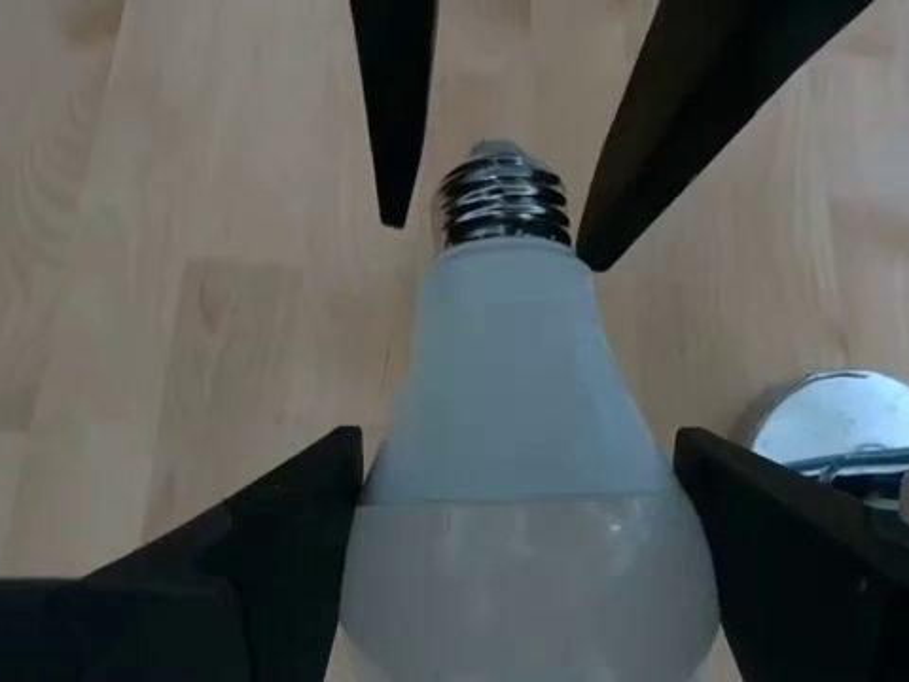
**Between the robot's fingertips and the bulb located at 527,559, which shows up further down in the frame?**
the bulb located at 527,559

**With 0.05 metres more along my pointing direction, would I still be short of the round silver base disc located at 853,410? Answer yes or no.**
yes

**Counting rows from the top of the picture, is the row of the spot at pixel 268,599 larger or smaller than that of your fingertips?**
larger

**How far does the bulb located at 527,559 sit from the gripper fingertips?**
0.031 metres

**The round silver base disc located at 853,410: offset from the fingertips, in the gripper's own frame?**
right 0.133 metres, down 0.046 metres and forward 0.105 metres

